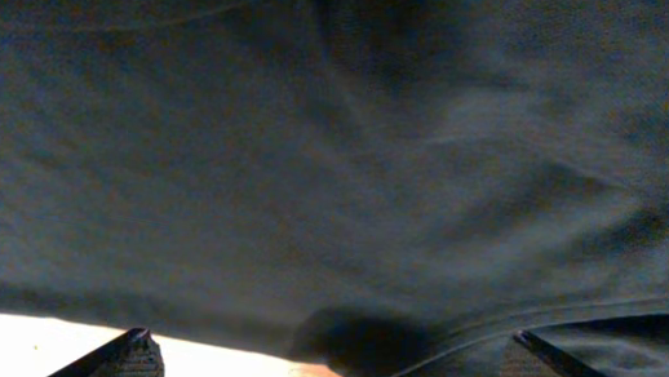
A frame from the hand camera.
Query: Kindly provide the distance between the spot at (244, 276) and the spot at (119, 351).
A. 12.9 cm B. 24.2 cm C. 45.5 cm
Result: A.
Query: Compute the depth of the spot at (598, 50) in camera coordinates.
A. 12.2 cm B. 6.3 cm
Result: A.
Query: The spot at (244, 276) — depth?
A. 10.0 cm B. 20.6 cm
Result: B.
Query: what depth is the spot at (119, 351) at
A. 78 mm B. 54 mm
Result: A.
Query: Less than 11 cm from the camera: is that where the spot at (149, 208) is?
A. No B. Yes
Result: A.
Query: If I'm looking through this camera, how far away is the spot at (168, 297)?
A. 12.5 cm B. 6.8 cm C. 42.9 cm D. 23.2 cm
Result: D.
